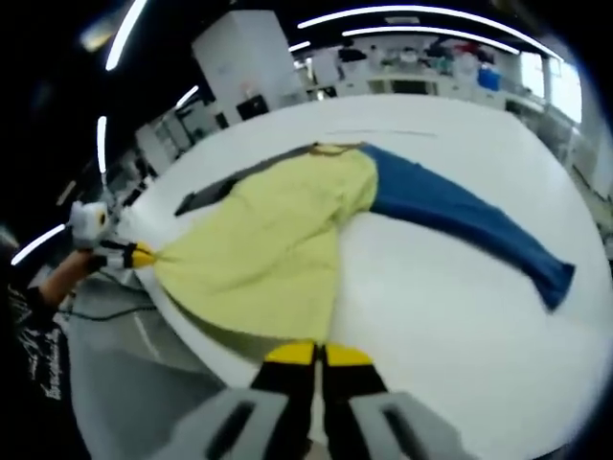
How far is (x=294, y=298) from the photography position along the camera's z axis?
18.3cm

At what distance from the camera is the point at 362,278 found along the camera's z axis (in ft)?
0.649

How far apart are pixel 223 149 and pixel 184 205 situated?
42.6cm

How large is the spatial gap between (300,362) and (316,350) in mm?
17

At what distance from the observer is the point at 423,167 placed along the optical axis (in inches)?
11.12

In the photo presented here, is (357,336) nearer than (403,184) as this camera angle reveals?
Yes

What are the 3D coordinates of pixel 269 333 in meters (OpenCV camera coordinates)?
(-0.040, 0.077, 0.164)

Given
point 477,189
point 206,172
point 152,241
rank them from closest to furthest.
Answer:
1. point 477,189
2. point 152,241
3. point 206,172

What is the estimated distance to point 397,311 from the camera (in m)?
0.166

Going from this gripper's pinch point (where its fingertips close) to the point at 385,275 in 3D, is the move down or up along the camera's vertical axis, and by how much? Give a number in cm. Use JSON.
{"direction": "up", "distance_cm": 2.7}

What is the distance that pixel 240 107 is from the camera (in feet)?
6.965

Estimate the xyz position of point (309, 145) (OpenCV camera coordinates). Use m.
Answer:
(-0.012, -0.255, 0.456)

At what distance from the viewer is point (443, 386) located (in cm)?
11.0

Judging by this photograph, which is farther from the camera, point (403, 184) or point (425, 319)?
point (403, 184)

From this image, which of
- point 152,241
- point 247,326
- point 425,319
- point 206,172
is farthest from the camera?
point 206,172

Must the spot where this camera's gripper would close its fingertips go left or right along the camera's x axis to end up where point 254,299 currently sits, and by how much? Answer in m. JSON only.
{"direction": "left", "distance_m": 0.073}

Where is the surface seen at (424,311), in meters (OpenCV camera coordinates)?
(0.100, 0.059, 0.157)

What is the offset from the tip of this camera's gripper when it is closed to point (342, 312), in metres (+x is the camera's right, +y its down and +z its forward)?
(0.015, 0.007, 0.055)

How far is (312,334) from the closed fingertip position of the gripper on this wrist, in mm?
29

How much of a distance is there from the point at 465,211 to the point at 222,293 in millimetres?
312

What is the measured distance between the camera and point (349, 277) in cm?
20.3

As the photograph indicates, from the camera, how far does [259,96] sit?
201.0 cm

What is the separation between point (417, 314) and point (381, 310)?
34 mm

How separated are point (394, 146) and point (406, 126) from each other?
0.468 feet

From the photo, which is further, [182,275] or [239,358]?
[182,275]

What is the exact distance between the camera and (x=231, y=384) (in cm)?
16.5

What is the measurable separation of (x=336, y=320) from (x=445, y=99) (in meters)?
1.014
